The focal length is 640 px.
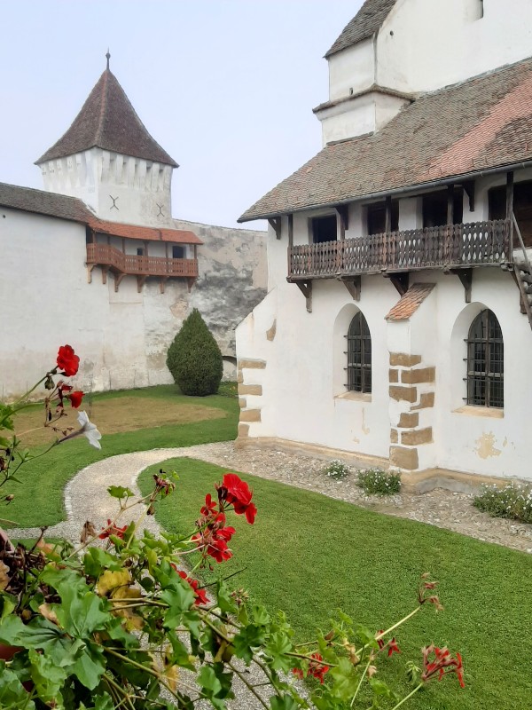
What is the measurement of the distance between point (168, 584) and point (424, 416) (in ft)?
40.9

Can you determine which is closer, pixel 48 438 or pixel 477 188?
pixel 477 188

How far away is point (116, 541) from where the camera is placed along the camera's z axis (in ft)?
6.56

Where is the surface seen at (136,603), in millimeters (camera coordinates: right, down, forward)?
(-361, 691, 1782)

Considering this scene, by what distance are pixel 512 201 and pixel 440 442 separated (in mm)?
5134

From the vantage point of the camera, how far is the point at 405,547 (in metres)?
10.0

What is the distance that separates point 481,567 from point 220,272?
25.5 meters

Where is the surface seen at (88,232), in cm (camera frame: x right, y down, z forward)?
(-755, -522, 2725)

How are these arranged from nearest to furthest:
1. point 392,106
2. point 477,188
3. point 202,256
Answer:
point 477,188 → point 392,106 → point 202,256

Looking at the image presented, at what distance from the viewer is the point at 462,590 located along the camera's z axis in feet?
27.4

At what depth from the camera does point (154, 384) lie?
100 feet

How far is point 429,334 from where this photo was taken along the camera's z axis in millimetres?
13664

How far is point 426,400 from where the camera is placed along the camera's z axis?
13.6 metres

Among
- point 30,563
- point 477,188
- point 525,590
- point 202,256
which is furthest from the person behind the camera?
point 202,256

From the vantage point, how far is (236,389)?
2998 centimetres

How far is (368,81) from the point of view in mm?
16906

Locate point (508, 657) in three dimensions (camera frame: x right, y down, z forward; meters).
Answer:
(2.53, 3.15, 6.68)

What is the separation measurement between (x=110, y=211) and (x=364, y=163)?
53.2 feet

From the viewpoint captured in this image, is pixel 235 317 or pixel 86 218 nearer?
pixel 86 218

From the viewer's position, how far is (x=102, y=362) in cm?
2820

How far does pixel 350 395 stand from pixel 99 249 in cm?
1543

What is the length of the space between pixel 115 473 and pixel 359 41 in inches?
503

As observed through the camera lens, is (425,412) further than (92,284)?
No
